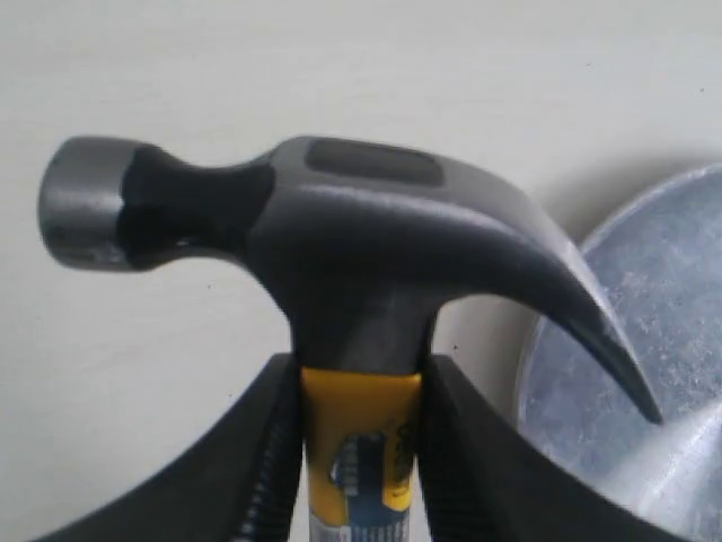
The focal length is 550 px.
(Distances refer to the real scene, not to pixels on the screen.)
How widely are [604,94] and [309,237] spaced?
18.5 centimetres

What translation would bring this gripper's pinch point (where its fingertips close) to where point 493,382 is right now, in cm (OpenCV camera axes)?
(5.3, 2.3, 10.6)

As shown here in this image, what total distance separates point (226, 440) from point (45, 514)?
0.183 meters

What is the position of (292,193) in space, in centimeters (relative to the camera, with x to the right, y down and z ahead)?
(-0.9, -0.7, 7.9)

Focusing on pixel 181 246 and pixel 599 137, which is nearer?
pixel 181 246

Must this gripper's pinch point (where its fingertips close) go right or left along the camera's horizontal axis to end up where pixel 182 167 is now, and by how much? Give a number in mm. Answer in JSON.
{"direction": "left", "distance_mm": 29}

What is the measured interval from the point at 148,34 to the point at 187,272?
0.088 m

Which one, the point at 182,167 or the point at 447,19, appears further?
the point at 447,19

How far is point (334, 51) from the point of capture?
0.691ft

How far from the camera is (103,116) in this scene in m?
0.205

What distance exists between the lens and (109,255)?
0.082m

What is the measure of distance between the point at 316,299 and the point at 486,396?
16.1 centimetres

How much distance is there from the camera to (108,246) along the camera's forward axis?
0.081m

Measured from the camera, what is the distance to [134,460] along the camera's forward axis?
216 millimetres

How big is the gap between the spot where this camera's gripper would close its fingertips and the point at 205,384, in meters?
0.116

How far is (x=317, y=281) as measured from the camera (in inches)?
3.27

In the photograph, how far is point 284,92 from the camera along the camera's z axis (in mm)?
210

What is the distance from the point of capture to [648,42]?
0.221 m

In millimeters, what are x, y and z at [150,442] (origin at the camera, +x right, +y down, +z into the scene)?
(-80, 76, 216)

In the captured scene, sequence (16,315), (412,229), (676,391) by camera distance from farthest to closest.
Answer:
1. (676,391)
2. (16,315)
3. (412,229)

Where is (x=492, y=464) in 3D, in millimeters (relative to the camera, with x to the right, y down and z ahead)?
(18, 30, 76)

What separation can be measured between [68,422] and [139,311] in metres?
0.050

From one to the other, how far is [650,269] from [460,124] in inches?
3.72

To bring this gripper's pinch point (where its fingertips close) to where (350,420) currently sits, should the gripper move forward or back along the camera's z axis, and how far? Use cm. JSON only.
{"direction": "back", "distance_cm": 2.2}

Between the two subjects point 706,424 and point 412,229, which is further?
point 706,424

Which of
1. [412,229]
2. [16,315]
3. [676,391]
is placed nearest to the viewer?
[412,229]

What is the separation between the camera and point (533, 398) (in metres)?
0.219
